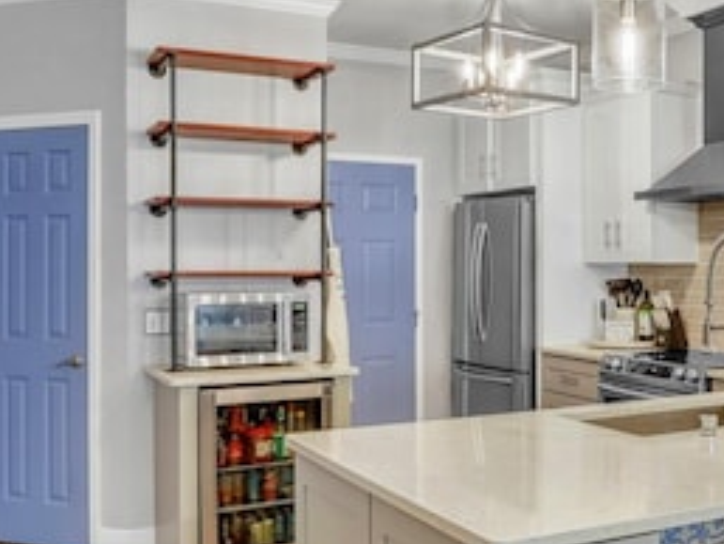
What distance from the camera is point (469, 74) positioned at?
3.00 metres

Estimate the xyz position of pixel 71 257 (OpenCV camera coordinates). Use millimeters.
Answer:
(-1335, -58, 4780)

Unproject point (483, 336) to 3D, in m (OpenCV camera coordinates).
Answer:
(0.73, 0.39, 5.76)

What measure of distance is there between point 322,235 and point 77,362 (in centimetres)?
129

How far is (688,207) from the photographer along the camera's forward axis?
196 inches

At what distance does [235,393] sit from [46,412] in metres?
1.14

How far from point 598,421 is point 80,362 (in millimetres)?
2759

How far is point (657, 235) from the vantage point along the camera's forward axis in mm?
4929

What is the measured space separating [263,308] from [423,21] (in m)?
1.82

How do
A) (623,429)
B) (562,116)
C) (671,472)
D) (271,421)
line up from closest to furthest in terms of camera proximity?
(671,472) → (623,429) → (271,421) → (562,116)

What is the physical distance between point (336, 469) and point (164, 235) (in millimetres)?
2693

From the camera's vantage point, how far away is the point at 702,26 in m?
4.60

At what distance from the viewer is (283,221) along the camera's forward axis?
492 centimetres

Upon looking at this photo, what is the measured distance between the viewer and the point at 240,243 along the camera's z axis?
4.82m

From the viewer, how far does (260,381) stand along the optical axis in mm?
4246

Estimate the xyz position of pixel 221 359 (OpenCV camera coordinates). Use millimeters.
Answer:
(-622, 401, 4520)

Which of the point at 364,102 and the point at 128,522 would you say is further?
the point at 364,102

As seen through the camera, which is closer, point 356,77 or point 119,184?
point 119,184

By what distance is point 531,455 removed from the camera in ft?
7.51

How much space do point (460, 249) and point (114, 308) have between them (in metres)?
2.22

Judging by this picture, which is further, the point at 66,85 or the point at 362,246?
the point at 362,246

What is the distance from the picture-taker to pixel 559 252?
541cm

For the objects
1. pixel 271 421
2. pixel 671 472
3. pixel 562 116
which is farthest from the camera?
pixel 562 116
